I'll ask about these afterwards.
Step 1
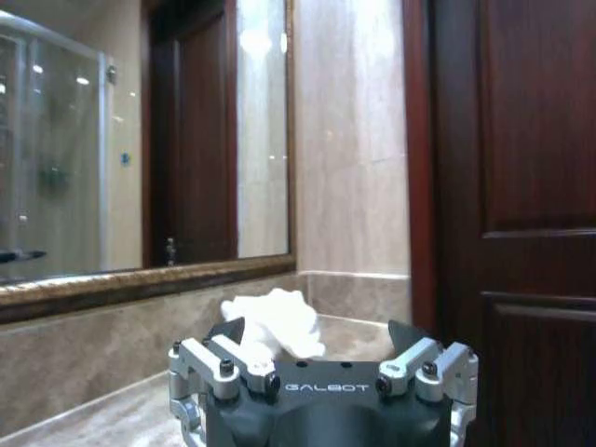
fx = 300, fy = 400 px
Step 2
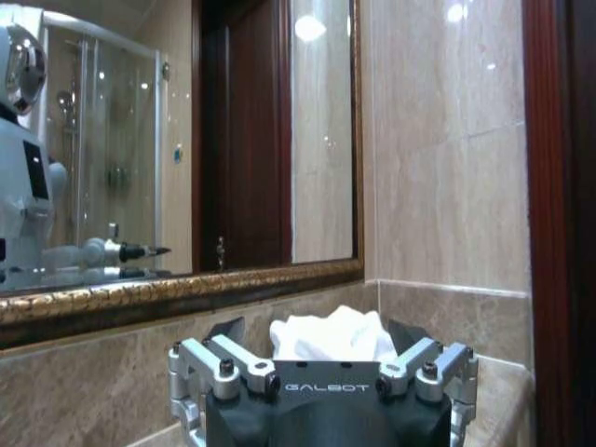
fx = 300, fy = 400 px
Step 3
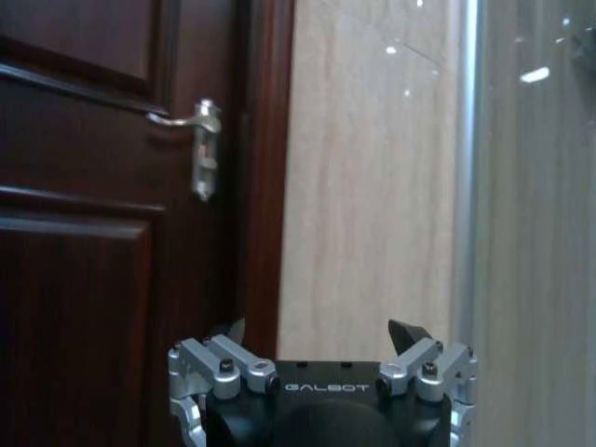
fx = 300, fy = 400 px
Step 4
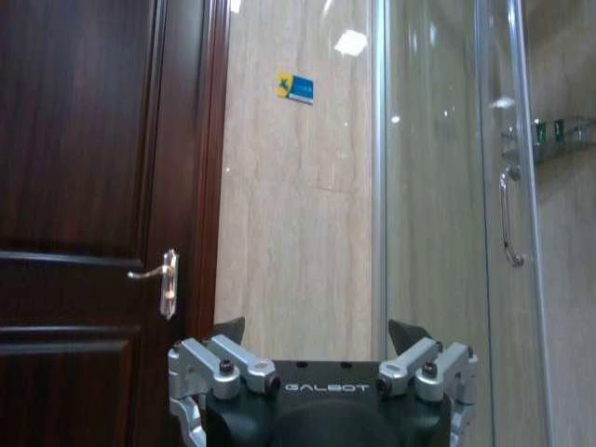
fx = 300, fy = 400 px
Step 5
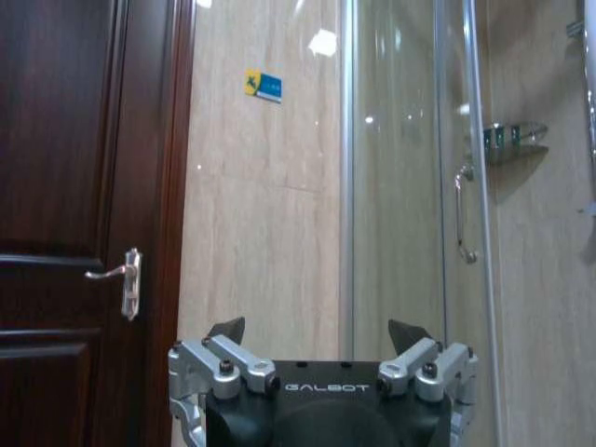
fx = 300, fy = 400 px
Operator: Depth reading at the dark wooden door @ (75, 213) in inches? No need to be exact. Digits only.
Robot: 32
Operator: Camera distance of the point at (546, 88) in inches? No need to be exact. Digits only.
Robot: 51
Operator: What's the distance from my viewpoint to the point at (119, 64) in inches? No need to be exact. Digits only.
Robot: 35
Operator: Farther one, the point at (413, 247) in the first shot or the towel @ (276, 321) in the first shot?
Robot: point at (413, 247) in the first shot
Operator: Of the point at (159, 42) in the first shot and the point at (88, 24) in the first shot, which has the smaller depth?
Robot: point at (159, 42) in the first shot
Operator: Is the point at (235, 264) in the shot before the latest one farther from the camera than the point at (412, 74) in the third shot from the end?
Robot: Yes
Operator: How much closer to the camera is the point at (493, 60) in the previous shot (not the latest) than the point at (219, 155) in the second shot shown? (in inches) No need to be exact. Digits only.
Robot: 35
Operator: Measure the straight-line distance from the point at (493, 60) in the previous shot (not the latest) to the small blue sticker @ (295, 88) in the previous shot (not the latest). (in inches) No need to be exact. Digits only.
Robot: 22
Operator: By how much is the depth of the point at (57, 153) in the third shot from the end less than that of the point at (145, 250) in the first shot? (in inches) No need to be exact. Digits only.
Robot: 46
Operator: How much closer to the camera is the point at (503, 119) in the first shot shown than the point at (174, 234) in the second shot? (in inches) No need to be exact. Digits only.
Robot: 34
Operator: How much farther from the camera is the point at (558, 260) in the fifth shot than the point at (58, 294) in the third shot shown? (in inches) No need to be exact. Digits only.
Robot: 28
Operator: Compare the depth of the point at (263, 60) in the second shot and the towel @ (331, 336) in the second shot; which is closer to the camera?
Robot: towel @ (331, 336) in the second shot
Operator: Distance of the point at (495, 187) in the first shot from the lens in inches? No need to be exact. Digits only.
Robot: 36
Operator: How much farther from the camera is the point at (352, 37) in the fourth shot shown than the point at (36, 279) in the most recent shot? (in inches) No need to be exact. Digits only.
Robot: 12
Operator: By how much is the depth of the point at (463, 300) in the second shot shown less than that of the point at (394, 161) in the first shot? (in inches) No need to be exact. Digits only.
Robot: 10
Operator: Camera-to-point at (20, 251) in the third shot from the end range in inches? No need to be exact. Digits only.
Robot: 18
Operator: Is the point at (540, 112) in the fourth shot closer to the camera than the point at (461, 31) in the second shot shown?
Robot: No
